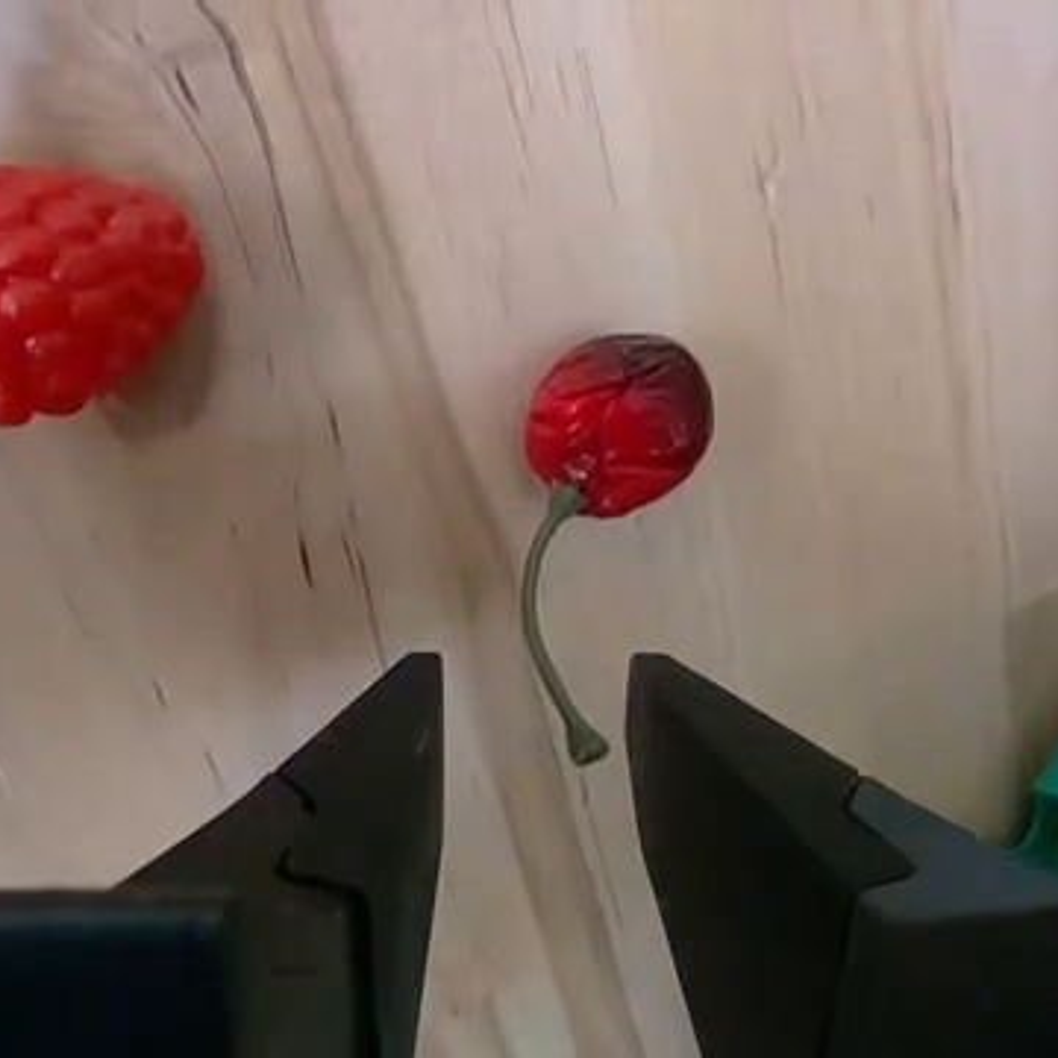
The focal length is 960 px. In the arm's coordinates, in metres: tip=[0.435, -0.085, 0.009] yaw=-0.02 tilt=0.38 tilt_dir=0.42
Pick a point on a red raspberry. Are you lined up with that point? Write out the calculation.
Red raspberry: pixel (42, 260)
Spot straight below the gripper: (491, 653)
Gap right in the picture ≈ -0.050 m
Gap up in the picture ≈ 0.048 m
Picture right, in the arm's axes = (cos(yaw), sin(yaw)) = (cos(-0.02), sin(-0.02)) = (1.000, -0.020)
Picture up, in the arm's axes = (-sin(yaw), cos(yaw)) = (0.020, 1.000)
Move = gap right × picture right + gap up × picture up = -0.050 × (1.000, -0.020) + 0.048 × (0.020, 1.000) = (-0.049, 0.049) m
New position = tip + move = (0.435, -0.085) + (-0.049, 0.049) = (0.386, -0.036) m
Distance to move = √((-0.049)² + 0.049²) = 0.069 m
Lined up (within 0.02 m)? 0.069 ≥ 0.02, so no
